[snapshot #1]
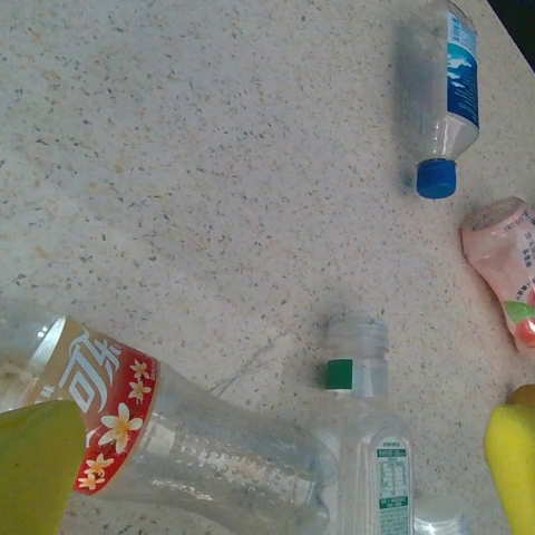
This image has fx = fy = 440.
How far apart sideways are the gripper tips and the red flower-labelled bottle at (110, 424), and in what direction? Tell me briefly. I'd say 7 centimetres left.
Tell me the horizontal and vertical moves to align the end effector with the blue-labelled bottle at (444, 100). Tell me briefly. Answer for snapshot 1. Move 12 centimetres right and 4 centimetres up.
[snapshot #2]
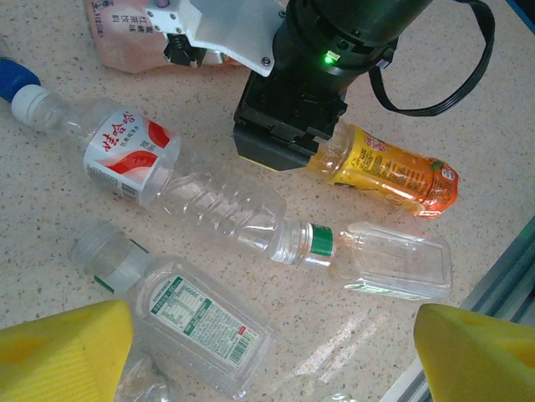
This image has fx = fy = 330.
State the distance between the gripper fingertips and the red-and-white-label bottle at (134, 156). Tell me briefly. I estimate 19 centimetres.
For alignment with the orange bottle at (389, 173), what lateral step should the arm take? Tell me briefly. About 11 centimetres right.
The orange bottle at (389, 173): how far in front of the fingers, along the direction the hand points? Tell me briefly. Around 22 centimetres forward.
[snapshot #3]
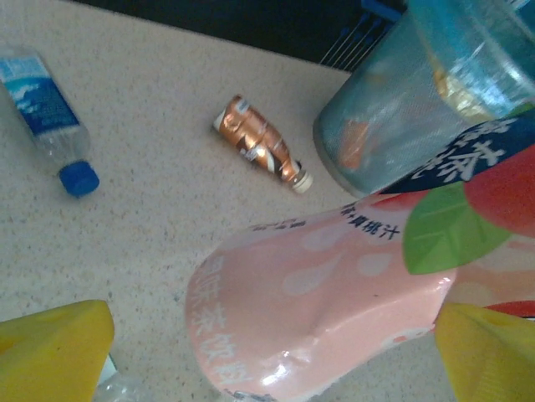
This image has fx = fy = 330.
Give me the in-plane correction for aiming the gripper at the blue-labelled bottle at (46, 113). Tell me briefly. Adjust 21 centimetres left and 1 centimetre up.
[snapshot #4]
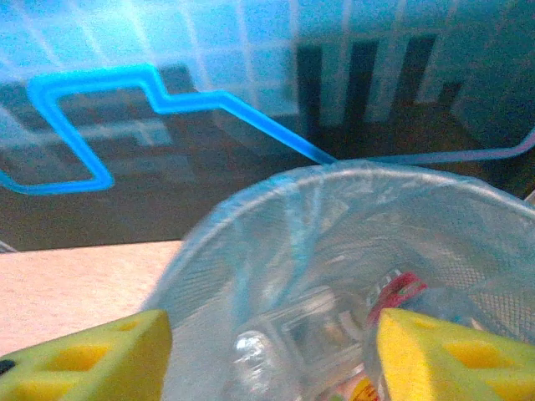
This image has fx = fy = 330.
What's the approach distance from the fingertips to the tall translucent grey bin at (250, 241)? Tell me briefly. Roughly 10 centimetres ahead of the tips.
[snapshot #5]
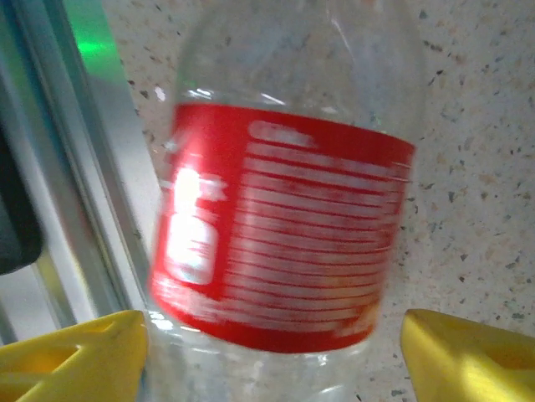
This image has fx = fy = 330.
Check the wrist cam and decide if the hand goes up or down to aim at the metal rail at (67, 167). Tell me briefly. Direction: up.
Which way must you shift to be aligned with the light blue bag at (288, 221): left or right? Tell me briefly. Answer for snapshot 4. Pretty sure it's right.
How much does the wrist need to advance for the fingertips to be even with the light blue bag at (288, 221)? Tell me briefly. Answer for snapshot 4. Close to 11 centimetres.
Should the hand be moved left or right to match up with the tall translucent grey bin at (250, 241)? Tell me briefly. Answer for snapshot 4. Confirmed: left.
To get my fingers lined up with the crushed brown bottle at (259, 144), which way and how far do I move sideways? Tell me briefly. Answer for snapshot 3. Around 2 centimetres left.
